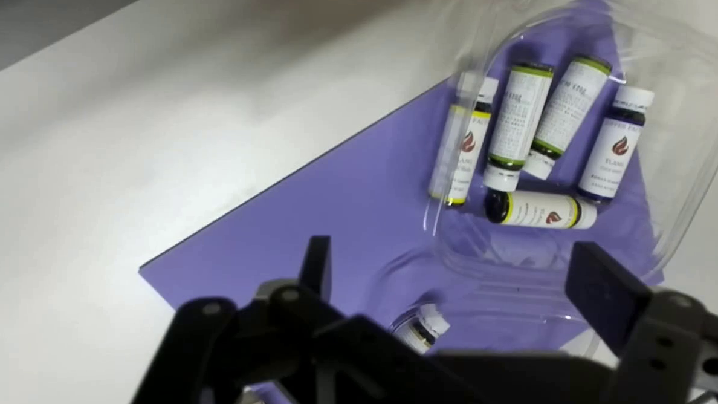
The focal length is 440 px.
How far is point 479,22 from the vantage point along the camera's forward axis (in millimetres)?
264

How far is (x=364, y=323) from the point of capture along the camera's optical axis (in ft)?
0.32

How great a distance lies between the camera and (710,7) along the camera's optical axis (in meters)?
0.30

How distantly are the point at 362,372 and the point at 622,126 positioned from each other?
28.7cm

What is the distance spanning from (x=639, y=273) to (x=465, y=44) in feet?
0.85

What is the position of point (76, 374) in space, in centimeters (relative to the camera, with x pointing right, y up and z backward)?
(-17.2, -10.5, -27.4)

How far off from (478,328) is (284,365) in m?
0.26

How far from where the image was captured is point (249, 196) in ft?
0.87

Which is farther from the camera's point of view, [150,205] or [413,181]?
[413,181]

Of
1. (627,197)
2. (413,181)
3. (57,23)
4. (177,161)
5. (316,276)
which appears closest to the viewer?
(316,276)

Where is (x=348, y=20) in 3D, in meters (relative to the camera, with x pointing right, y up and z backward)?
(-0.006, 0.100, -0.244)

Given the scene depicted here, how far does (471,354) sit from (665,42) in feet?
1.03

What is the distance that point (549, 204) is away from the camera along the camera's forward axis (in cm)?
29.7

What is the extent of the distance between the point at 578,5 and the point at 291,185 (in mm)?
212

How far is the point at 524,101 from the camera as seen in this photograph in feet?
0.87

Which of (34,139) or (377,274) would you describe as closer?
(34,139)

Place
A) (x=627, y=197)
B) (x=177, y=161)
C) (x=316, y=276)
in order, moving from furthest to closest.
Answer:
(x=627, y=197) → (x=177, y=161) → (x=316, y=276)

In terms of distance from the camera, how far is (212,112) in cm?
24.2

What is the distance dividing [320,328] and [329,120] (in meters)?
0.18

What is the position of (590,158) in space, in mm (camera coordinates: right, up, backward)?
(164, 31, -311)

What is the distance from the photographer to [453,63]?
0.27m

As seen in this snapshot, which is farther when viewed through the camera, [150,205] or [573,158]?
[573,158]

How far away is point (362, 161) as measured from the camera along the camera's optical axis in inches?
10.81
